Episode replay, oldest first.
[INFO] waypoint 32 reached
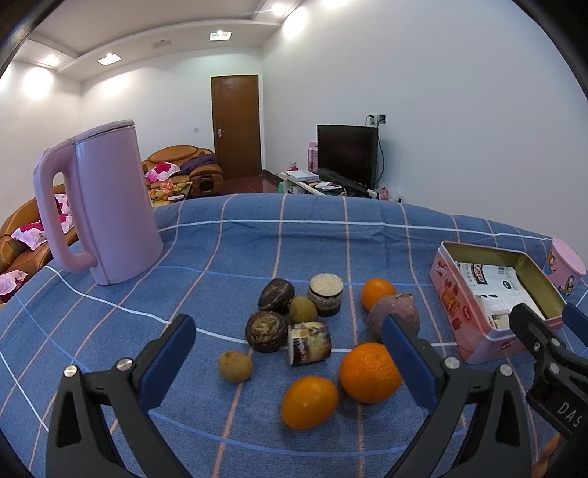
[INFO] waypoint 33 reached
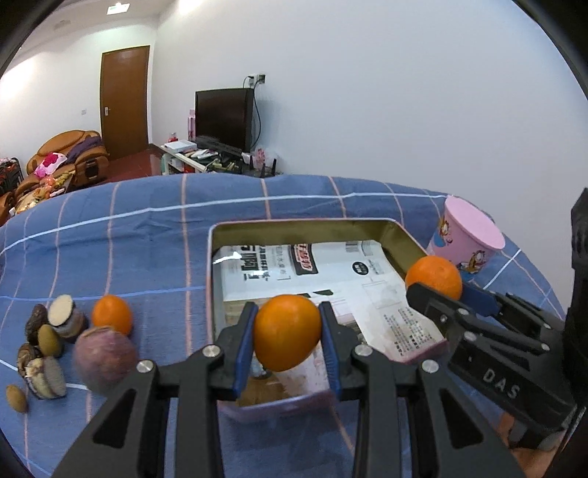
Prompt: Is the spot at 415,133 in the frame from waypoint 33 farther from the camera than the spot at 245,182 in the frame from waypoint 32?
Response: No

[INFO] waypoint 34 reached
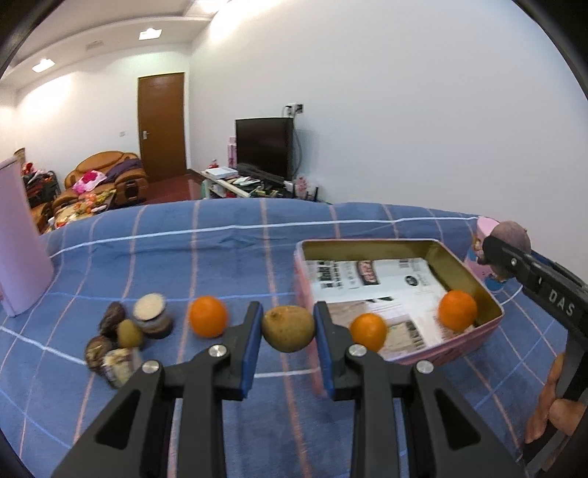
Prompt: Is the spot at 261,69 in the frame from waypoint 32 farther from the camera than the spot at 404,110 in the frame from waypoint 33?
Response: Yes

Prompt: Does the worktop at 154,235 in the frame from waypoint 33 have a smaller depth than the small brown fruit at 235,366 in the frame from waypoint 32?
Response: No

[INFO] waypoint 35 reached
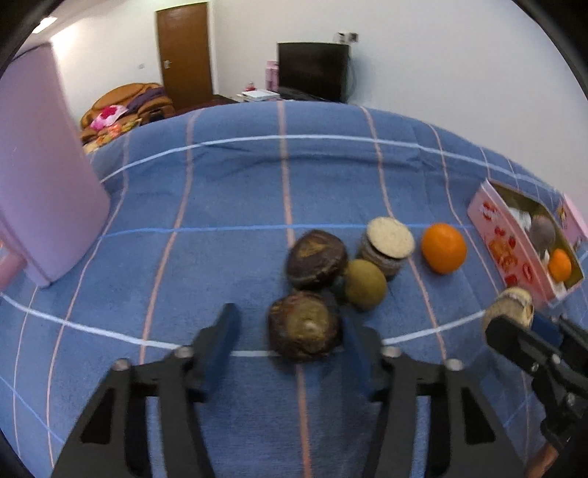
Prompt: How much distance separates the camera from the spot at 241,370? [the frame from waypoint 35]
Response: 10.4cm

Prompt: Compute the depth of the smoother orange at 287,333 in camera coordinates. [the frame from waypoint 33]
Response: 9.9cm

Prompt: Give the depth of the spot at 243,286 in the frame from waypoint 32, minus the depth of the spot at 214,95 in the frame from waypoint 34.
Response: -206.8cm

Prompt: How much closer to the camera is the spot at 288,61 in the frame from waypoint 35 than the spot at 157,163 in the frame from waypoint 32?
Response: 170.3cm

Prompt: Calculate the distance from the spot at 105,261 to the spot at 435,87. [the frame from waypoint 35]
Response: 138.2cm

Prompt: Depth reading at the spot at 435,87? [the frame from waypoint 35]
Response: 73.1cm

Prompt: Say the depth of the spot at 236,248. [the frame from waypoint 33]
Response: 21.3cm

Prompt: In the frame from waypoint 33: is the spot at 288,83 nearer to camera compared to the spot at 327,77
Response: No

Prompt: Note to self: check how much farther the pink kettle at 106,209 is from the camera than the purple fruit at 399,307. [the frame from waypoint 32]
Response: 5.9cm

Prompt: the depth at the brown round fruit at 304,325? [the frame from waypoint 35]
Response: 10.2cm

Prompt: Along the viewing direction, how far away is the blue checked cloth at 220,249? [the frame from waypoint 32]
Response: 30.8cm

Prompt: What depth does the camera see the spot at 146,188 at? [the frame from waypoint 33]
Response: 21.0cm

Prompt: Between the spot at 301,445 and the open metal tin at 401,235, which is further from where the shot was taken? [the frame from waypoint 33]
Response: The open metal tin at 401,235

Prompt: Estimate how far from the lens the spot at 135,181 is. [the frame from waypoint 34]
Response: 244.6cm

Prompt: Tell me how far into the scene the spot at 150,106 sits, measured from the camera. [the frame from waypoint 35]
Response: 200.8cm

